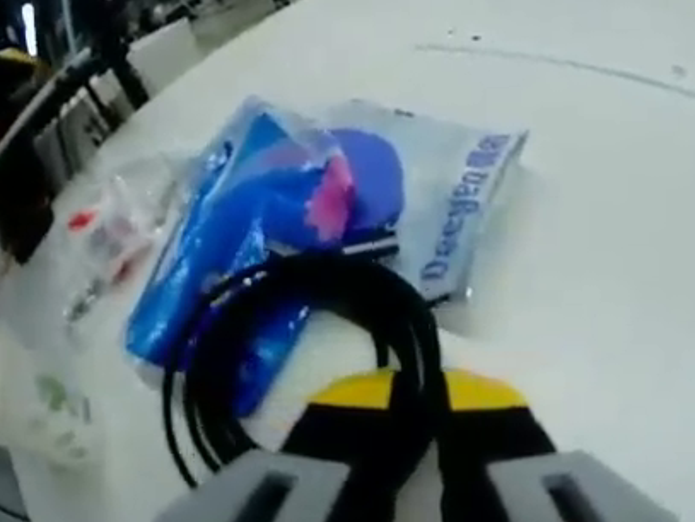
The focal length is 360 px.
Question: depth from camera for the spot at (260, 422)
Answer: 0.142 m

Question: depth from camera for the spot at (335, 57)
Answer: 0.341 m

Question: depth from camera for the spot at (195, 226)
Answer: 0.162 m

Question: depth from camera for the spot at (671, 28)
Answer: 0.212 m

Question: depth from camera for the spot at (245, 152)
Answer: 0.176 m

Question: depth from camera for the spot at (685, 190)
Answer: 0.124 m

